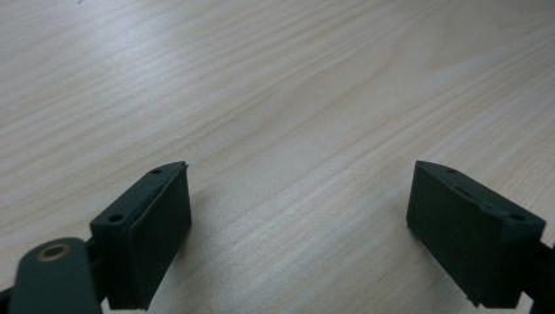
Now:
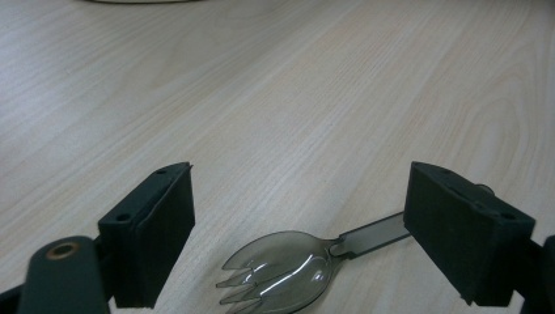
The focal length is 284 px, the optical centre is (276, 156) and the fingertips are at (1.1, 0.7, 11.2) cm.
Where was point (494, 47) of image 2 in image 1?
out of view
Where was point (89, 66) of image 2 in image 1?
[349, 24]
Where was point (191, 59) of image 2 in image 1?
[472, 41]
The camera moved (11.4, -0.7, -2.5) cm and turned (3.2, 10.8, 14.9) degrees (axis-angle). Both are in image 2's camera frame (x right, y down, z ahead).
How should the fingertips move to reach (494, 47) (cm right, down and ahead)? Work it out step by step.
In image 1: out of view, so can't triangulate
Depth ≈ 21.8 cm
Right of the camera ≈ 16.9 cm
Down from the camera ≈ -8.5 cm
Offset = (right, down, depth) - fingertips = (16.9, -8.5, 21.8) - (1.1, 0.7, 11.2) = (15.8, -9.2, 10.6) cm
Would closing now pinch that exact spot? no
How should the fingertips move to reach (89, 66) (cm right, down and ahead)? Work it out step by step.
In image 1: (349, 24)
Lens distortion: small
Corrected for the turn = (349, 24) rotated by (-3.2, -10.8, -14.9) degrees = (261, 38)
Parallax in x = 261 - 89 = 172 px
Pixels from centre = 261 - 276 = -15 px
Depth = (focal length · move right - pixels from centre · move ahead) / parallax = (284 · 11.4 - (-15) · (-2.5)) / 172 = (3237.6 - 37.5) / 172 = 3200.1 / 172 = 18.6 cm
Right of the camera = (x - centre x) · depth / focal length = (89 - 276) · 18.6 / 284 = -12.2 cm
Down from the camera = (y - centre y) · depth / focal length = (66 - 156) · 18.6 / 284 = -5.9 cm
Offset = (right, down, depth) - fingertips = (-12.2, -5.9, 18.6) - (1.1, 0.7, 11.2) = (-13.3, -6.6, 7.4) cm
Would closing now pinch that exact spot? no
